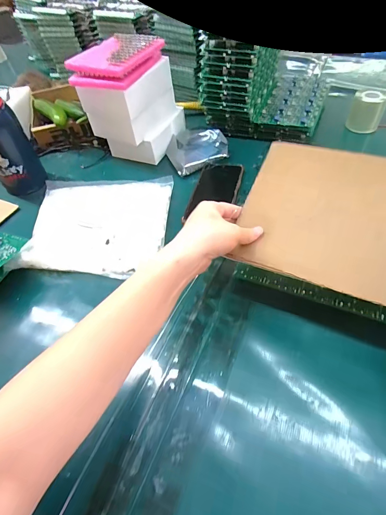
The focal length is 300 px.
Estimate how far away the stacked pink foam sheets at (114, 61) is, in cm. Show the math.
Edge pixels: (73, 86), (162, 39)
Physical size: about 17.5 cm
Size in the image = sqrt((162 - 73)^2 + (86 - 39)^2) = 101 px
Distance from the camera = focal length * physical size / size in the image = 300 * 17.5 / 101 = 52.0 cm
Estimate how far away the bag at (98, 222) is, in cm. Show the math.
Edge pixels: (4, 271), (172, 178)
Physical size: about 31.8 cm
Size in the image = sqrt((172 - 4)^2 + (271 - 178)^2) = 192 px
Distance from the camera = focal length * physical size / size in the image = 300 * 31.8 / 192 = 49.7 cm
